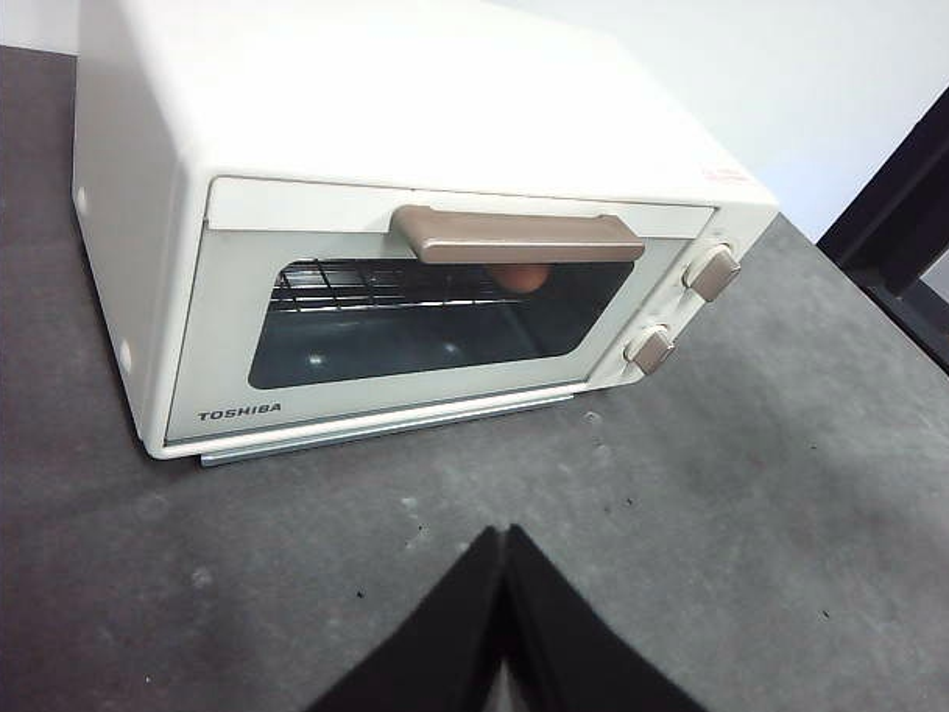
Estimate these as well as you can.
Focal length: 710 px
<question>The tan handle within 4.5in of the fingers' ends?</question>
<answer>no</answer>
